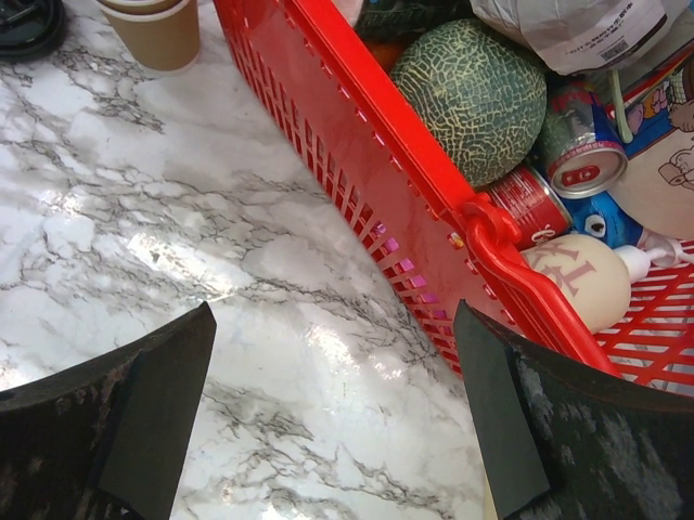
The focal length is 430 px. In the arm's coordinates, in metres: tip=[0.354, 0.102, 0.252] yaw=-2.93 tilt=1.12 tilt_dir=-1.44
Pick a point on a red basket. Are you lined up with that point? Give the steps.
Red basket: pixel (437, 238)
Where the gripper would land if lowered vertically: (295, 349)
Gap right in the image ≈ 0.065 m
Gap up in the image ≈ 0.050 m
Image right, in the arm's axes = (cos(yaw), sin(yaw)) = (cos(-2.93), sin(-2.93)) = (-0.978, -0.210)
Image up, in the arm's axes = (-sin(yaw), cos(yaw)) = (0.210, -0.978)
Move = gap right · image right + gap up · image up = 0.065 · (-0.978, -0.210) + 0.050 · (0.210, -0.978) = (-0.053, -0.063) m
Goal = tip + move = (0.354, 0.102) + (-0.053, -0.063) = (0.301, 0.039) m
Length of the move = √((-0.053)² + (-0.063)²) = 0.082 m
Lined up (within 0.02 m)? 0.082 ≥ 0.02, so no
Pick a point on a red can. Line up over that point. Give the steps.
Red can: pixel (524, 194)
Where the gripper would land if lowered vertically: (295, 349)
Gap right in the image ≈ 0.168 m
Gap up in the image ≈ 0.113 m
Image right, in the arm's axes = (cos(yaw), sin(yaw)) = (cos(-2.93), sin(-2.93)) = (-0.978, -0.210)
Image up, in the arm's axes = (-sin(yaw), cos(yaw)) = (0.210, -0.978)
Move = gap right · image right + gap up · image up = 0.168 · (-0.978, -0.210) + 0.113 · (0.210, -0.978) = (-0.141, -0.146) m
Goal = tip + move = (0.354, 0.102) + (-0.141, -0.146) = (0.213, -0.044) m
Length of the move = √((-0.141)² + (-0.146)²) = 0.203 m
Lined up before the move (within 0.02 m)? 0.203 ≥ 0.02, so no
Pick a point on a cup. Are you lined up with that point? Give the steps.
Cup: pixel (163, 40)
Where the gripper would land if lowered vertically: (295, 349)
Gap right in the image ≈ -0.120 m
Gap up in the image ≈ 0.251 m
Image right, in the arm's axes = (cos(yaw), sin(yaw)) = (cos(-2.93), sin(-2.93)) = (-0.978, -0.210)
Image up, in the arm's axes = (-sin(yaw), cos(yaw)) = (0.210, -0.978)
Move = gap right · image right + gap up · image up = -0.120 · (-0.978, -0.210) + 0.251 · (0.210, -0.978) = (0.170, -0.220) m
Goal = tip + move = (0.354, 0.102) + (0.170, -0.220) = (0.524, -0.118) m
Length of the move = √(0.170² + (-0.220)²) = 0.278 m
Lined up (within 0.02 m)? 0.278 ≥ 0.02, so no
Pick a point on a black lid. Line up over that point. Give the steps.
Black lid: pixel (33, 24)
Where the gripper would land if lowered vertically: (295, 349)
Gap right in the image ≈ -0.240 m
Gap up in the image ≈ 0.280 m
Image right, in the arm's axes = (cos(yaw), sin(yaw)) = (cos(-2.93), sin(-2.93)) = (-0.978, -0.210)
Image up, in the arm's axes = (-sin(yaw), cos(yaw)) = (0.210, -0.978)
Move = gap right · image right + gap up · image up = -0.240 · (-0.978, -0.210) + 0.280 · (0.210, -0.978) = (0.294, -0.223) m
Goal = tip + move = (0.354, 0.102) + (0.294, -0.223) = (0.648, -0.121) m
Length of the move = √(0.294² + (-0.223)²) = 0.369 m
Lined up before the move (within 0.02 m)? 0.369 ≥ 0.02, so no
